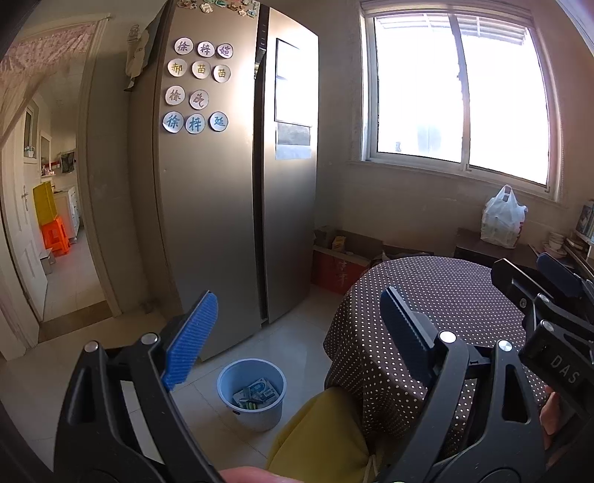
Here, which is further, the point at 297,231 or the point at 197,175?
the point at 297,231

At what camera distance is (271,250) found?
3.860 feet

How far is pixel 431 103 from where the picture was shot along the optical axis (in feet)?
4.023

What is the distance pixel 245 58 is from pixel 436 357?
1.091 meters

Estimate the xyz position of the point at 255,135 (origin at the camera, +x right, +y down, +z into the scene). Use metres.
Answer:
(-0.191, -0.423, 0.955)

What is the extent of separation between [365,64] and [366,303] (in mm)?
1693

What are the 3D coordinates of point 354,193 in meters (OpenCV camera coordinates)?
(0.415, -0.276, 1.659)

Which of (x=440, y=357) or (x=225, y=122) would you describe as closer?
(x=440, y=357)

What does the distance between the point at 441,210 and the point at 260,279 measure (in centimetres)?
120.1

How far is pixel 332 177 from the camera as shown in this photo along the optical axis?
1.741 m

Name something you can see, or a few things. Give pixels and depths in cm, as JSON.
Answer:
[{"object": "blue bin", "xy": [256, 412], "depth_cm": 55.5}, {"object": "steel fridge", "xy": [223, 223], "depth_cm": 91.3}]

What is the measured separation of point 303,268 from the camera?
1.469m

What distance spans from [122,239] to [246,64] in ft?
4.115

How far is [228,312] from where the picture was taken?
1032 mm

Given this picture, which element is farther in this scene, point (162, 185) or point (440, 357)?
point (162, 185)

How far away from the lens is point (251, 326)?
1.185 meters

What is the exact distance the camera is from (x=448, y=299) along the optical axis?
16.89 inches

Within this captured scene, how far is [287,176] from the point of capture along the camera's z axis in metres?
1.155
